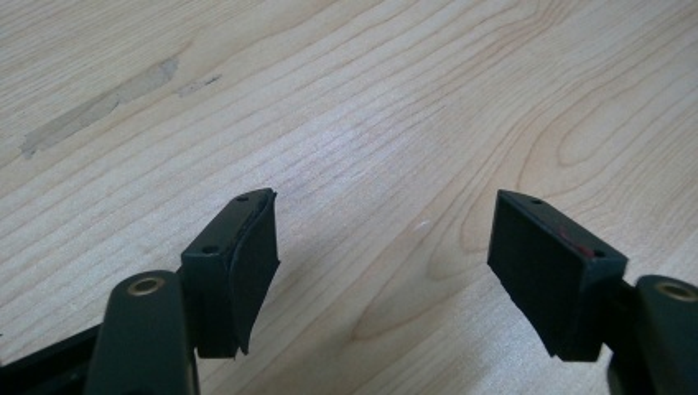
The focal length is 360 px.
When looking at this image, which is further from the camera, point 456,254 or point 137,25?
point 137,25

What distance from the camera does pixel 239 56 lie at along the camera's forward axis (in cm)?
14.2

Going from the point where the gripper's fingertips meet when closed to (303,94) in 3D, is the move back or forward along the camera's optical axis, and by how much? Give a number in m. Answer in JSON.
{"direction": "forward", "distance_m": 0.024}

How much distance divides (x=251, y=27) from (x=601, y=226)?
6.05 inches

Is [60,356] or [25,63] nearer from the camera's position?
[60,356]

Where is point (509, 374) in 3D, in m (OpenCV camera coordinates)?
(0.048, 0.053, 0.107)

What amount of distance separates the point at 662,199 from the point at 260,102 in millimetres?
151

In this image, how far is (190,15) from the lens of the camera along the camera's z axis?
14.8 centimetres

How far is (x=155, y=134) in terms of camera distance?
0.425 ft

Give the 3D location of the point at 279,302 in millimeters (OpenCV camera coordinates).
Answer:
(-22, 33, 112)

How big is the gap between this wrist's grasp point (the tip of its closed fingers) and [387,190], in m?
0.016

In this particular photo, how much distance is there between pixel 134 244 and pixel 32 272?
3.1 centimetres

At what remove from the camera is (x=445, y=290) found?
11.5 cm

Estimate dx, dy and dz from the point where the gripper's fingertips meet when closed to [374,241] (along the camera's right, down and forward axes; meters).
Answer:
(-0.001, 0.007, 0.006)

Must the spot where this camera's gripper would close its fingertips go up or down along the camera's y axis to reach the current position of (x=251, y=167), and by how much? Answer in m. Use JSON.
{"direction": "up", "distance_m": 0.018}

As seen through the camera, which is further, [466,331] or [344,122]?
[344,122]

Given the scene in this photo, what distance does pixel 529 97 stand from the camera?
14.0cm

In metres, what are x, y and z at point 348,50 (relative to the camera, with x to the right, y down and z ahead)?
(0.000, -0.060, 0.145)

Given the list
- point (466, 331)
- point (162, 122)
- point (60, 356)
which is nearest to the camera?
point (60, 356)

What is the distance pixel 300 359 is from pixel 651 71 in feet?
0.579

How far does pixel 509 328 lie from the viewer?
11.1cm

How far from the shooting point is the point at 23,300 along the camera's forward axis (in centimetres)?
10.9

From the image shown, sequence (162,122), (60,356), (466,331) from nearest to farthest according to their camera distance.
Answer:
1. (60,356)
2. (466,331)
3. (162,122)

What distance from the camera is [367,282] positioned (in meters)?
0.115

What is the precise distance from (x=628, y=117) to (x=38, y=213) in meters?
0.217

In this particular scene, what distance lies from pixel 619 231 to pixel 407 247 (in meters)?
0.075

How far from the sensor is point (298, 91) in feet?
0.452
